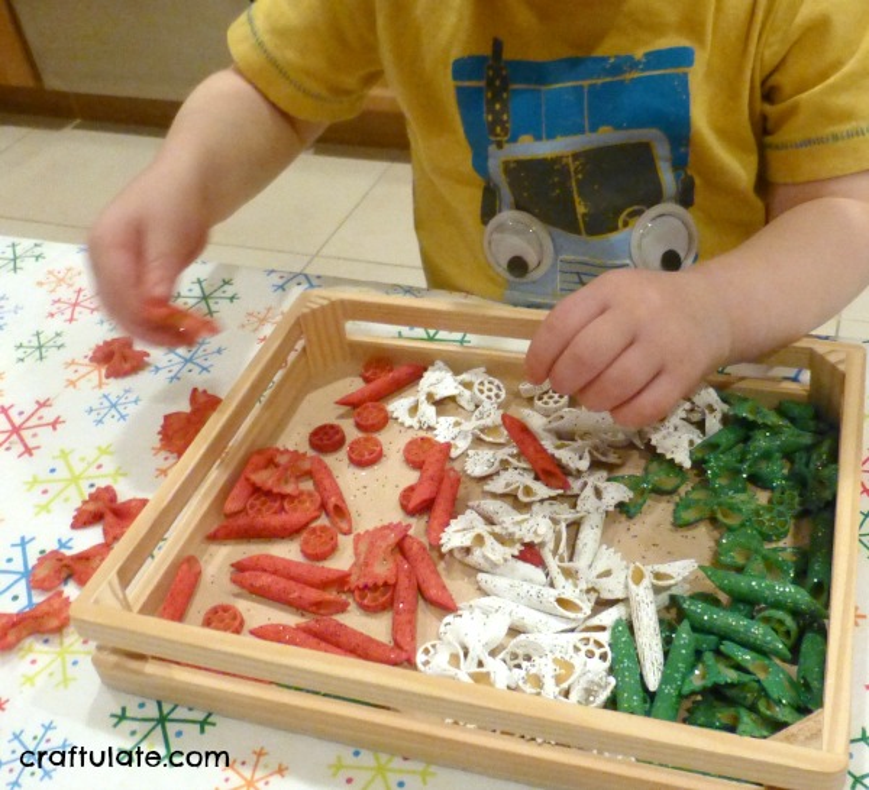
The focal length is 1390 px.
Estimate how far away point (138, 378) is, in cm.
64.2
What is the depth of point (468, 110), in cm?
62.6
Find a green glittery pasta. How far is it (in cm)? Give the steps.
Pixel: (765, 592)
Endpoints: (700, 569), (826, 611)
Size in the image = √((826 − 700)² + (611 − 569)²) = 133 px
Real size ≈ 4.8 cm
Depth = focal length × real size / size in the image = 1390 × 4.8 / 133 = 50.2 cm
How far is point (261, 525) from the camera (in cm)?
55.1
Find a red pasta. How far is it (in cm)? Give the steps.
Pixel: (290, 592)
Endpoints: (229, 576), (346, 608)
Size in the image = √((346 − 229)² + (608 − 576)²) = 121 px
Real size ≈ 4.6 cm
Depth = focal length × real size / size in the image = 1390 × 4.6 / 121 = 52.8 cm
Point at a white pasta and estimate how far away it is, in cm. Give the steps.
Pixel: (645, 625)
Endpoints: (636, 563), (655, 689)
Size in the image = √((655 − 636)² + (689 − 563)²) = 127 px
Real size ≈ 4.6 cm
Depth = focal length × real size / size in the image = 1390 × 4.6 / 127 = 50.3 cm
